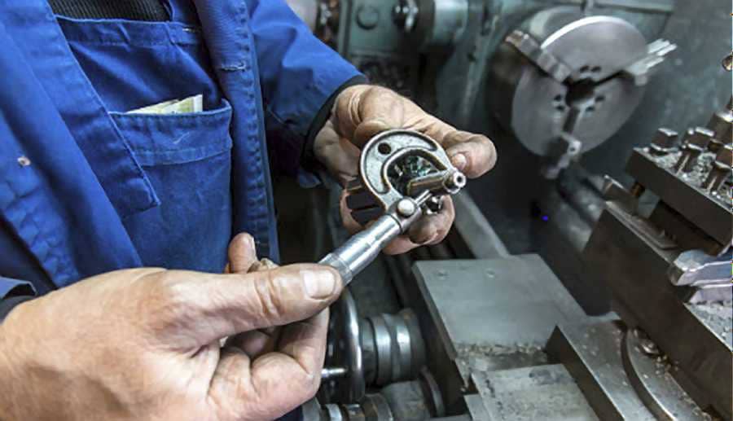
(1) So how long's the chest pocket at <166, 138>, in centimetres?
Solution: 20.2 cm
(2) What's the range from the camera to the folded note in pocket at <173, 107>, in centimetres?
Solution: 52.0 cm
(3) For a two-finger grasp, how wide is the micrometer, in centimetres?
Solution: 5.7 cm
(4) Estimate the camera's range to the micrometer. Give it in centimetres.
Solution: 48.4 cm
(5) please estimate depth for the metal plate at <495, 300>
Give it in centimetres.
Solution: 65.1 cm
